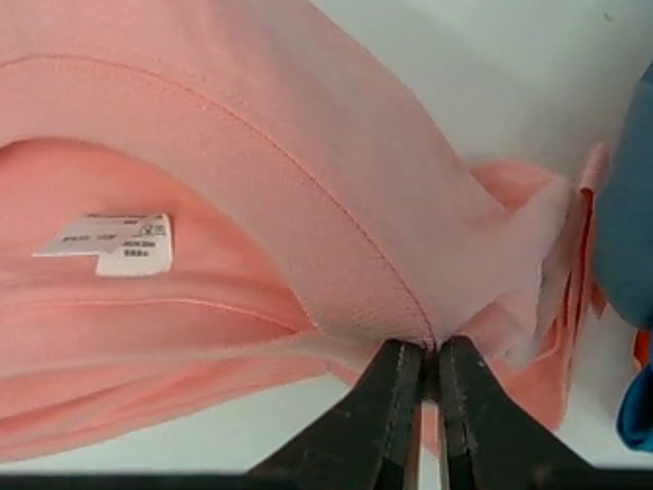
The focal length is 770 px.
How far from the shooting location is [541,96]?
1.053 ft

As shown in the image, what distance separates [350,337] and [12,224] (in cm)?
17.2

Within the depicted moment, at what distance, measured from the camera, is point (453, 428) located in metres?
0.094

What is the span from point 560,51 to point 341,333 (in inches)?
8.51

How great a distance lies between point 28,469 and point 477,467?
0.270 m

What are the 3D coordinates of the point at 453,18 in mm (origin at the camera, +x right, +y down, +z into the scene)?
(52, -92, 307)

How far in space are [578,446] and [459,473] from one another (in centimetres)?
31.7

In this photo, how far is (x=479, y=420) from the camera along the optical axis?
0.307 feet

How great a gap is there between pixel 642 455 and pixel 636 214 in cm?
21.8

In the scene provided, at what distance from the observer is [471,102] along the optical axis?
12.43 inches

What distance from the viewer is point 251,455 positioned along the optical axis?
1.096 ft

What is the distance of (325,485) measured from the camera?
0.249 feet

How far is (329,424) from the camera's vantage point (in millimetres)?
96

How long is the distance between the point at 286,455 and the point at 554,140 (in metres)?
0.271

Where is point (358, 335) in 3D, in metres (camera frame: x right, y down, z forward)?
(0.007, 0.018, 0.152)

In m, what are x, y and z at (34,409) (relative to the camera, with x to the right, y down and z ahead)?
(-0.105, 0.060, 0.294)

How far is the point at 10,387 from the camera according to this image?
292mm

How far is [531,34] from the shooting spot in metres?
0.314

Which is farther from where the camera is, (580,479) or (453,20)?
(453,20)
